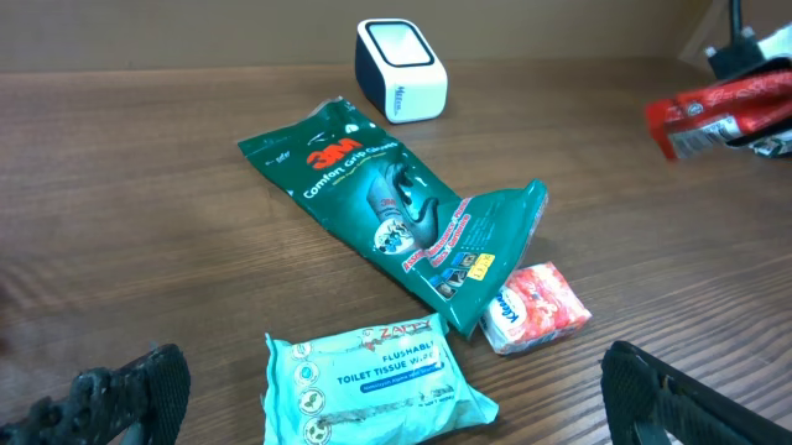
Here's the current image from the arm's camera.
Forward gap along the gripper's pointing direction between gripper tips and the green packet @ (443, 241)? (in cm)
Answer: 21.5 centimeters
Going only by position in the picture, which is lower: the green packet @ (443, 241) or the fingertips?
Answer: the fingertips
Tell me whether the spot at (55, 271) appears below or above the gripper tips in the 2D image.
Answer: above
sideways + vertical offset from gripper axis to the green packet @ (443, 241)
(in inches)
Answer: 1.5 inches right; 3.3 inches down
